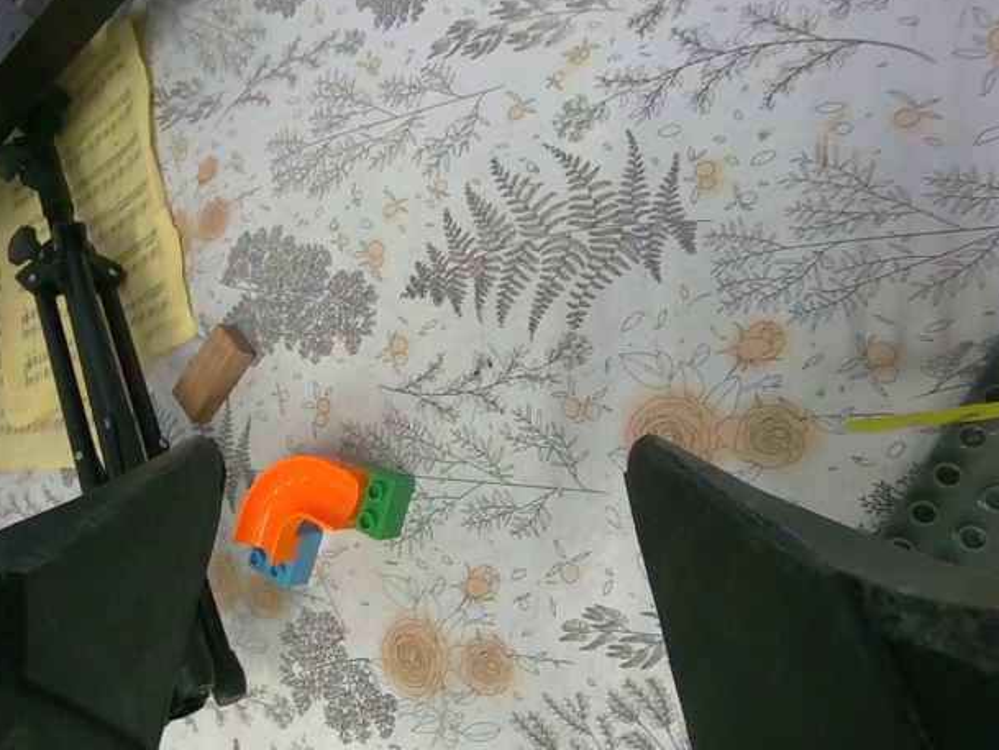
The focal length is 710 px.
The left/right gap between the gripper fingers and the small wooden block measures 0.129 m to the left.
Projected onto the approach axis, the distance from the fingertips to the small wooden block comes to 0.203 m.
